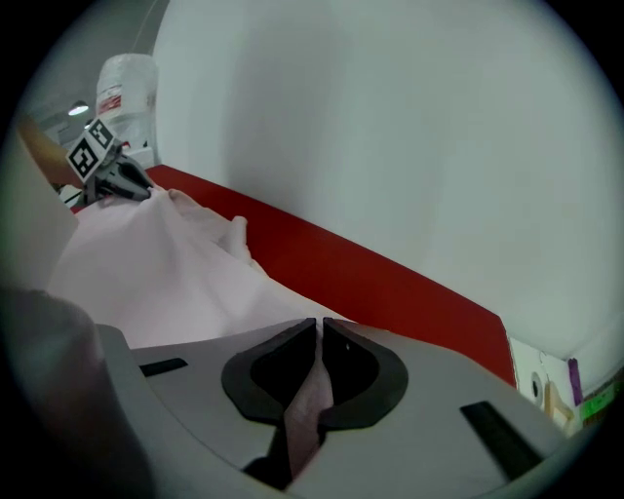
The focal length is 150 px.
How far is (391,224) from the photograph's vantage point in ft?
0.594

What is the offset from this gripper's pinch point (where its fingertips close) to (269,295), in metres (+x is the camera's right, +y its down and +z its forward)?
(-0.037, -0.009, 0.021)

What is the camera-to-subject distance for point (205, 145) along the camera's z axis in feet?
0.856

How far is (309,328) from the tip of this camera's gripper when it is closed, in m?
0.012

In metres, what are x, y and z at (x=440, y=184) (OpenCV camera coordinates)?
(0.138, -0.071, 0.131)

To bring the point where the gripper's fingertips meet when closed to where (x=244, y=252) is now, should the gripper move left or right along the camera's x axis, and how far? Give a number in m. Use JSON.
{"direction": "left", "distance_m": 0.067}

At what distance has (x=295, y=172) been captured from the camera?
0.206 metres

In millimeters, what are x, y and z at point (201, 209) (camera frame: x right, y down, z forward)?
(-181, -60, 190)

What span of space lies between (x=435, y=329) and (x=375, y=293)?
79 mm

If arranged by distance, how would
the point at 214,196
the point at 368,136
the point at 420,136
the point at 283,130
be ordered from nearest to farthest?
the point at 420,136 < the point at 368,136 < the point at 283,130 < the point at 214,196

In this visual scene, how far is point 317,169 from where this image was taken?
19.0 centimetres

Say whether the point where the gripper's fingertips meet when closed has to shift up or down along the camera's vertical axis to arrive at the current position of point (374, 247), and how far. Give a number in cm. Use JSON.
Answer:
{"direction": "up", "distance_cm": 5.4}

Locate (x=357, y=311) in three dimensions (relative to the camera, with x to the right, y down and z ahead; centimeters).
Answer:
(3.7, 6.1, 13.2)

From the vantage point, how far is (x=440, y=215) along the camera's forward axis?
146mm

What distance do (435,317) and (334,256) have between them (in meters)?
0.142

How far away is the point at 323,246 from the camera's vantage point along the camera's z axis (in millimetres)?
197

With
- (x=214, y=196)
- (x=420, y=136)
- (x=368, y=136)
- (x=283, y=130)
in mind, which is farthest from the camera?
(x=214, y=196)

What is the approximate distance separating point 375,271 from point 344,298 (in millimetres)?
62

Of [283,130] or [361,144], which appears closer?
[361,144]

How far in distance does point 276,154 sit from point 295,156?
37 mm

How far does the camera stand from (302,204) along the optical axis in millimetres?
227

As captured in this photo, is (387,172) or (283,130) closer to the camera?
(387,172)

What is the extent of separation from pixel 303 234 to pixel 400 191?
5.41 inches

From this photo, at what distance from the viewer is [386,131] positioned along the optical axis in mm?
131

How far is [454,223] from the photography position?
0.140 m

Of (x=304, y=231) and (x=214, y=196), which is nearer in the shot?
(x=304, y=231)

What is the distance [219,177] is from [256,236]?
0.753 feet
